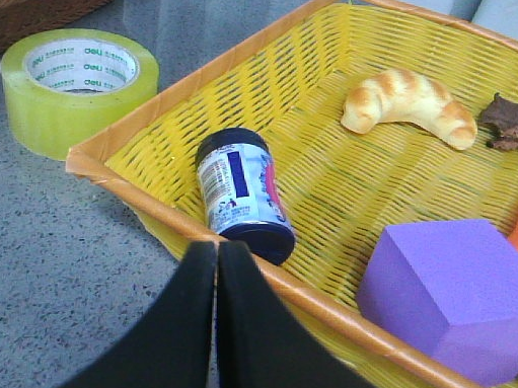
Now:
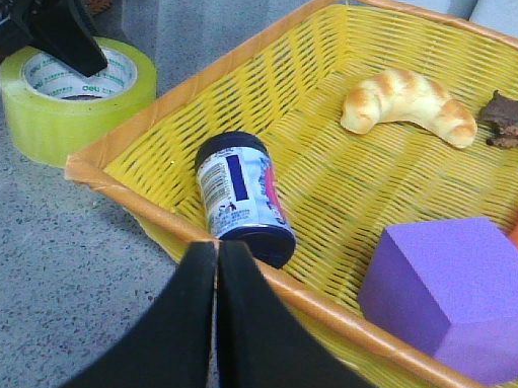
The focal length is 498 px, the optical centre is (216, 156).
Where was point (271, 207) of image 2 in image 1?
[271, 204]
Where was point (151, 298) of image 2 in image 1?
[149, 293]
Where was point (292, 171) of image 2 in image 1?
[292, 169]
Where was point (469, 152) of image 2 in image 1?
[469, 154]
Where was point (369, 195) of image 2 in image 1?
[368, 194]
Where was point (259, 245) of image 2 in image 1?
[258, 243]
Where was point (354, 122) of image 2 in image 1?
[355, 121]
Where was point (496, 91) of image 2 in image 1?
[497, 94]
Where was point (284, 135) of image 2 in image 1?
[285, 133]
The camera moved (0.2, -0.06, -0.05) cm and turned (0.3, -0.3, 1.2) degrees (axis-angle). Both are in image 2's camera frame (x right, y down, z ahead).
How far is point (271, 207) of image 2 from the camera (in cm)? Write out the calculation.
Same point in image 1: (271, 204)
Lens distortion: small
With the camera's turn undone = (271, 204) rotated by (-0.3, 0.3, -1.2) degrees = (275, 205)
Parallax in x = 275 − 271 = 4 px, too small to triangulate
Depth ≈ 26.8 cm
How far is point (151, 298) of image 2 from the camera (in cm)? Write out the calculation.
Same point in image 1: (149, 293)
Lens distortion: small
With the camera's turn undone = (149, 293) rotated by (-0.3, 0.3, -1.2) degrees = (154, 297)
Parallax in x = 154 − 151 = 3 px, too small to triangulate
Depth ≈ 28.6 cm
